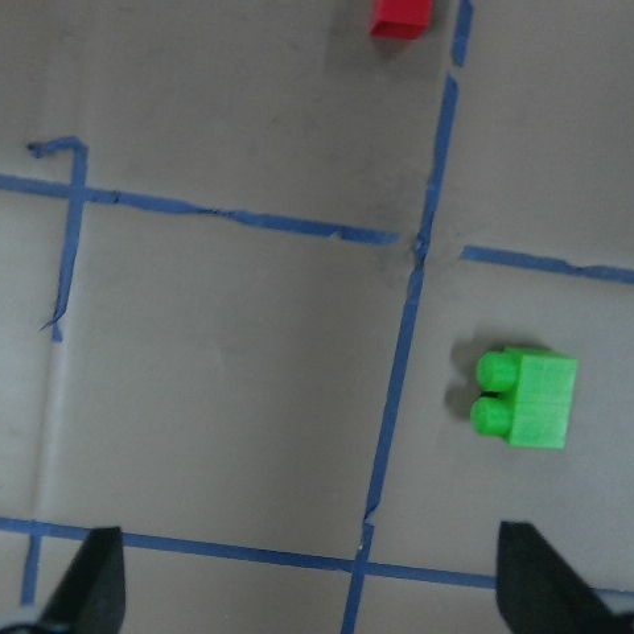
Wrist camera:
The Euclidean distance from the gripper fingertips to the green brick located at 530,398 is 0.294 metres.
